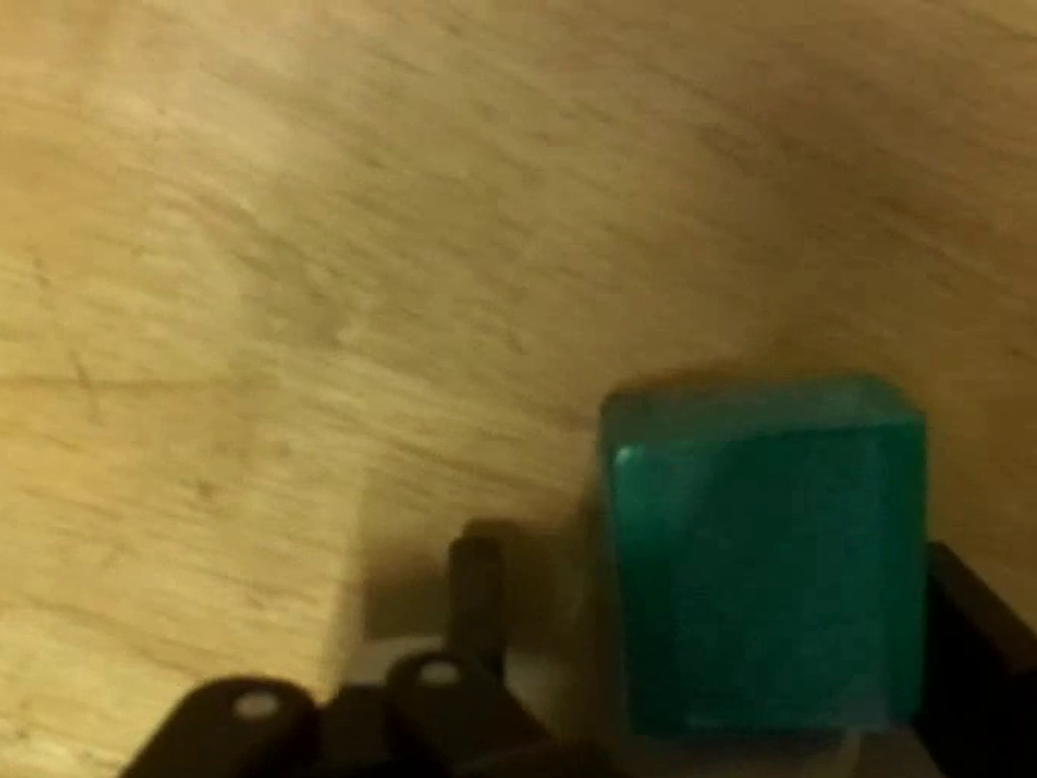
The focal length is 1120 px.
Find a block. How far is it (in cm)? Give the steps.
Pixel: (772, 576)
Edge pixels: (609, 572), (927, 551)
Size in pixels = √((927 - 609)² + (572 - 551)²) = 319 px
Physical size ≈ 3.9 cm
Depth = focal length × physical size / size in pixels = 1120 × 3.9 / 319 = 13.7 cm
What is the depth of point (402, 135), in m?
0.15
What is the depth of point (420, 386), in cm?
16.1
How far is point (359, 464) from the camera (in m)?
0.17
